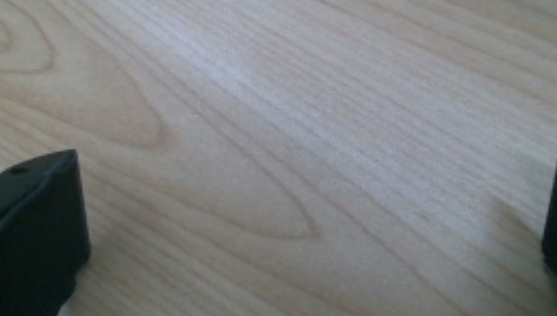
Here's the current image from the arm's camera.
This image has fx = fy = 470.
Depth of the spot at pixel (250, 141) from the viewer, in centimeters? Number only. 10.8
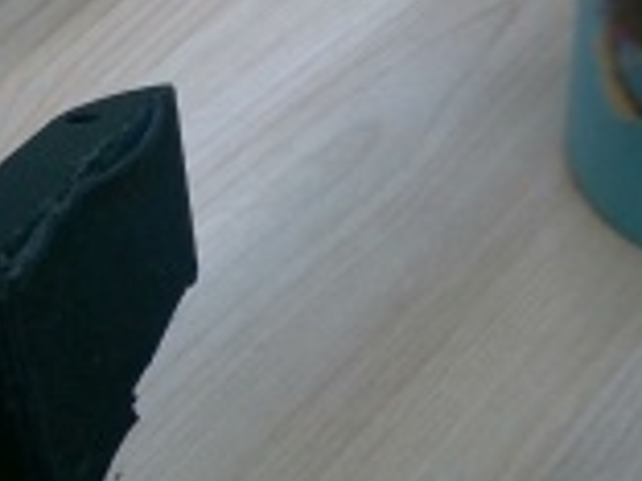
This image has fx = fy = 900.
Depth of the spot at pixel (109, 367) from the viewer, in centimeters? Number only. 8.8
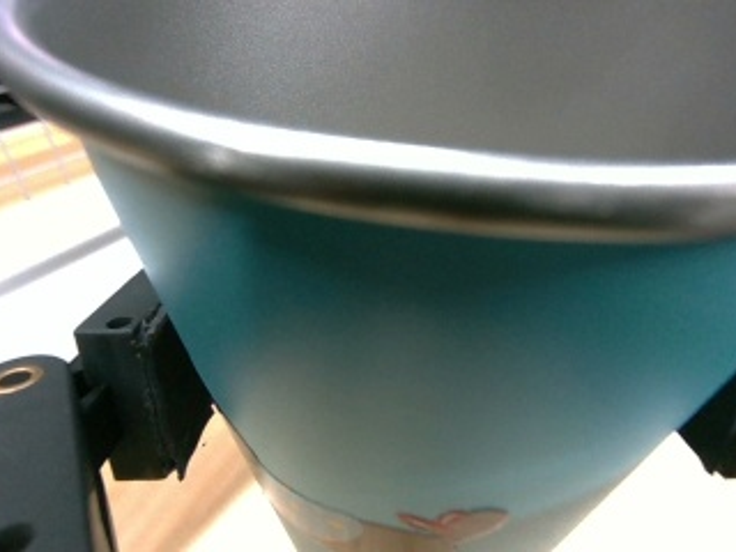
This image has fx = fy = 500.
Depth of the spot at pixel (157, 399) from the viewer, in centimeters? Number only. 7.5
